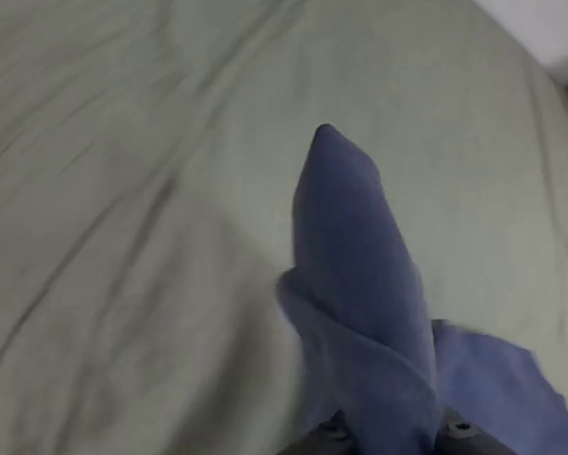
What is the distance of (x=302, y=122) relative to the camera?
34.9 cm

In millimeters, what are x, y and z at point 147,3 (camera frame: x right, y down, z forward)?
(-139, -203, 324)

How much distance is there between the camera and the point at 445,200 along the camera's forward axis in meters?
0.398

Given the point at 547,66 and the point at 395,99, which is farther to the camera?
the point at 547,66

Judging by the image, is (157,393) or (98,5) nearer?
(157,393)

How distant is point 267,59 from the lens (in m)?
0.363

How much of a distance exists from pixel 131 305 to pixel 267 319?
0.087 metres

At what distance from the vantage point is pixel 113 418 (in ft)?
0.632

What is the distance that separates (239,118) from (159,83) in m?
0.071

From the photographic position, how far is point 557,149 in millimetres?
675

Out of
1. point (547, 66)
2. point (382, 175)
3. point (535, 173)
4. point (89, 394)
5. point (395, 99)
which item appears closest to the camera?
point (89, 394)

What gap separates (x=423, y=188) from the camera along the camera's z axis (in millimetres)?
389

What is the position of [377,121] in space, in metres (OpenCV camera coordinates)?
(0.095, -0.113, 0.401)

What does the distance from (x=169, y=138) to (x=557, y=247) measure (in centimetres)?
53.7

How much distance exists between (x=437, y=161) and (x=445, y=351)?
222 mm

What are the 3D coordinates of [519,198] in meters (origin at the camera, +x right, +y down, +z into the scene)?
(0.331, -0.046, 0.488)

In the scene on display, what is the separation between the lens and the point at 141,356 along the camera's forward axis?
21.5 centimetres

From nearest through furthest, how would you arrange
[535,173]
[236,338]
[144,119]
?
[236,338] → [144,119] → [535,173]

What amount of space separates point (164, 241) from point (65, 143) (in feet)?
0.318

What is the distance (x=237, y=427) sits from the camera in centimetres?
21.8

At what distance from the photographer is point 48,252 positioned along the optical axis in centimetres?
21.4

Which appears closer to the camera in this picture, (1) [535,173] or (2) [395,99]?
(2) [395,99]

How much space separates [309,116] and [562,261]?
433mm
